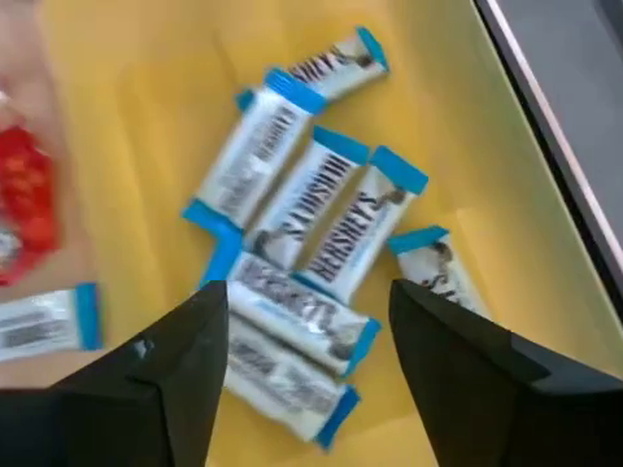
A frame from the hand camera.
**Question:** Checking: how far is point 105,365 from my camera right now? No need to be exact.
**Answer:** 0.06 meters

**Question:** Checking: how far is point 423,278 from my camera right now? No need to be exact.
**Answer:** 0.22 meters

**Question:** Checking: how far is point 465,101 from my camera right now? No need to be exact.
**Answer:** 0.23 meters

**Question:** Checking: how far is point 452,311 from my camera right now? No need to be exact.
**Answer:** 0.09 meters

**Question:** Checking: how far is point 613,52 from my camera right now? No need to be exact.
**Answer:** 1.31 meters

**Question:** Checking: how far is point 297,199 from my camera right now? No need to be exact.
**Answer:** 0.22 meters

